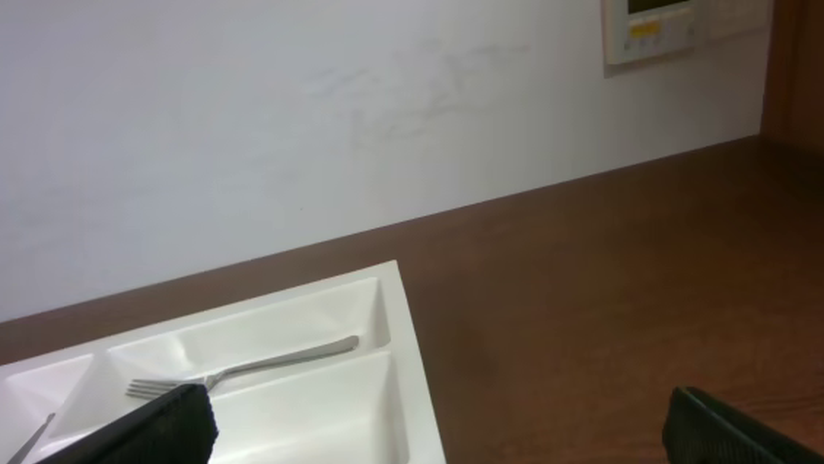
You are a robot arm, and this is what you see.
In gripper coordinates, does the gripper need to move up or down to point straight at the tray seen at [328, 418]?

Down

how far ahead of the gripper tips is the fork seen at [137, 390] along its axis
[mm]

About 242 millimeters

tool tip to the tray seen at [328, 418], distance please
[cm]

About 26.8 centimeters

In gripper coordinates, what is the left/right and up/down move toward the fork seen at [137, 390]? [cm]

Left 25.9 centimeters / down 22.2 centimeters

